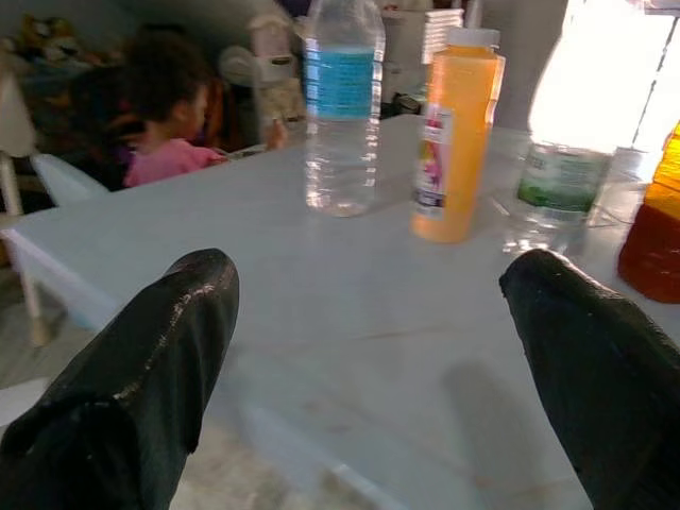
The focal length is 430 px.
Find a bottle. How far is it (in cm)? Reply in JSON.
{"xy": [345, 34], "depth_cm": 34.3}
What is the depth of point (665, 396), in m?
0.06
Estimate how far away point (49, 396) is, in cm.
5.8
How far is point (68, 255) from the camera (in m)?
0.34
